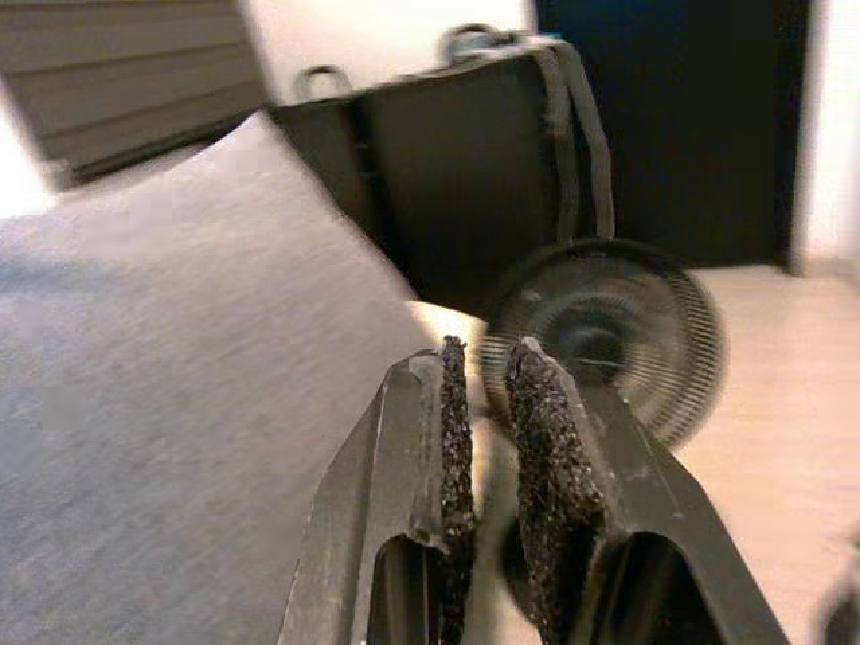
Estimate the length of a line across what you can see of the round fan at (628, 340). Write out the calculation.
True size ≈ 31.9 cm
Edge pixels: (487, 321), (723, 354)
Size in the image = √((723 - 487)² + (354 - 321)²) = 238 px
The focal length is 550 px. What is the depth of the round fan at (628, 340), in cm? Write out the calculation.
Depth = focal length × true size / size in the image = 550 × 31.9 / 238 = 73.7 cm
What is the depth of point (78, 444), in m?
0.185
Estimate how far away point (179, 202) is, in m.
0.291
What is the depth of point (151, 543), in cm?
18.2
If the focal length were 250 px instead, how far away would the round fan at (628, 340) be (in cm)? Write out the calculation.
Depth = focal length × true size / size in the image = 250 × 31.9 / 238 = 33.5 cm
